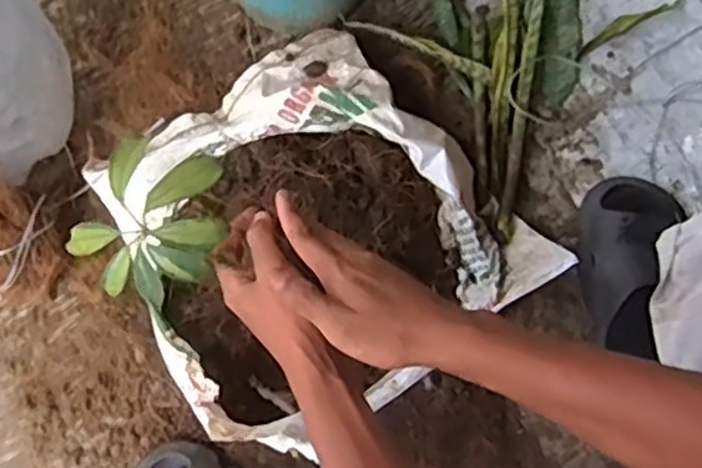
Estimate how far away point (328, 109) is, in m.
0.744
